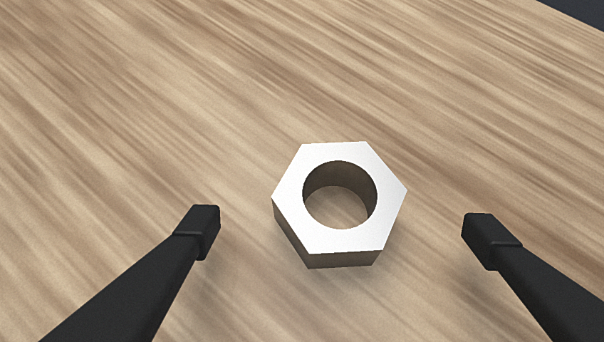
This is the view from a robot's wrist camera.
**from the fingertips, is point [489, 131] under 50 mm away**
No.

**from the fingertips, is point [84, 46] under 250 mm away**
Yes.

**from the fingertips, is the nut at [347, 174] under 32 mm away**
Yes.

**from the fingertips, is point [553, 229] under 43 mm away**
No.

